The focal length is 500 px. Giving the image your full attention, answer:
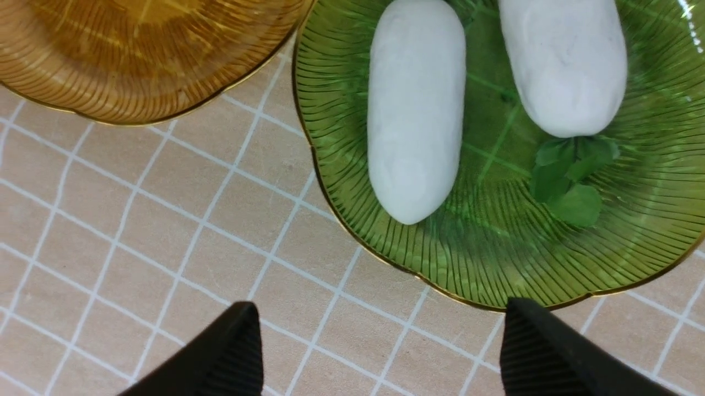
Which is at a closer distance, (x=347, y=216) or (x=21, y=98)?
(x=347, y=216)

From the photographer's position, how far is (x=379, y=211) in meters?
0.301

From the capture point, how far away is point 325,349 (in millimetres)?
318

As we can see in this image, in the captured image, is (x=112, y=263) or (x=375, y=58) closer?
(x=375, y=58)

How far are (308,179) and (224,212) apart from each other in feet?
0.190

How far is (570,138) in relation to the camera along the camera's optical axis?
288 mm

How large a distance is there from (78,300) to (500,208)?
0.279 m

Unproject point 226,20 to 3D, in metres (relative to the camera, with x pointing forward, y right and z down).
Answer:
(0.318, -0.086, -0.119)

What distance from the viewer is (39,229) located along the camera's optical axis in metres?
0.331

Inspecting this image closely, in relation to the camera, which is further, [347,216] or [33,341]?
[33,341]

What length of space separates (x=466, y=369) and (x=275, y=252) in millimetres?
141

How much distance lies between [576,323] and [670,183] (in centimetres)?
10.0

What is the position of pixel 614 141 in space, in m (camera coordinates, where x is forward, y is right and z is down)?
(0.308, 0.155, -0.041)

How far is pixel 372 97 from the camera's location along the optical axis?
27.4 centimetres

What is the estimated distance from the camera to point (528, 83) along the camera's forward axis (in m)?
0.277

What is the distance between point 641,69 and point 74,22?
1.184ft

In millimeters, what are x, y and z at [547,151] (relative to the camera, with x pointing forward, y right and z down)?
(294, 108, -33)

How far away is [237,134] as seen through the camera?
0.323 m

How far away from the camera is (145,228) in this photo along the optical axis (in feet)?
1.068

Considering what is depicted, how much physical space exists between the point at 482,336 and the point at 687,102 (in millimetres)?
186

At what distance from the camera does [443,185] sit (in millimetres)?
278
